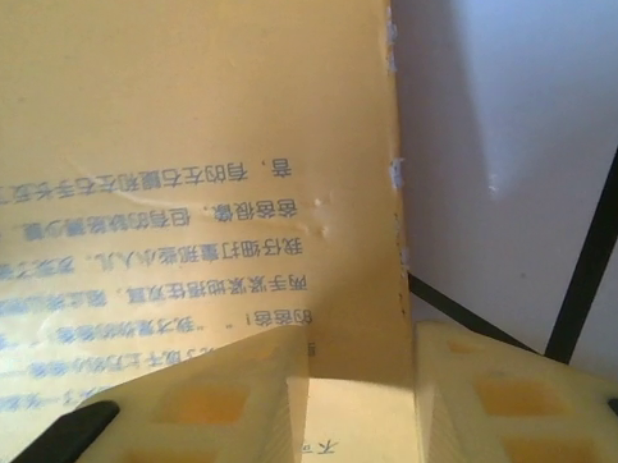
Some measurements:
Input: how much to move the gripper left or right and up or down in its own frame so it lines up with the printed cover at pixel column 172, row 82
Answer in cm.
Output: 2.9 to the left, 4.9 up
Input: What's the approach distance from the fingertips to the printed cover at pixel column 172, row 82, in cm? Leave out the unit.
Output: 0.6
